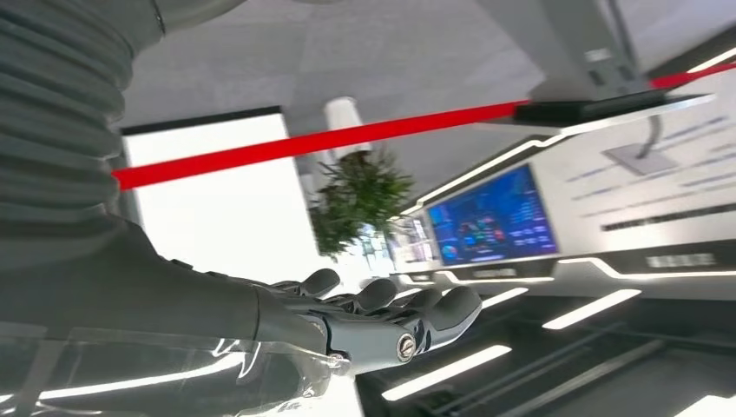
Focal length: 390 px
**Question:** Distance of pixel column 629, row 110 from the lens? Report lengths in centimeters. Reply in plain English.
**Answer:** In camera coordinates, pixel column 629, row 110 has a depth of 100.0 centimeters.

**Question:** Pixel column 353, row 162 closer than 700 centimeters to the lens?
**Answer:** Yes

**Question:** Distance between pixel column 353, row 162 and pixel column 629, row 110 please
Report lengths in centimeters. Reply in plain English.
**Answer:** Between pixel column 353, row 162 and pixel column 629, row 110, the distance is 221.6 centimeters.

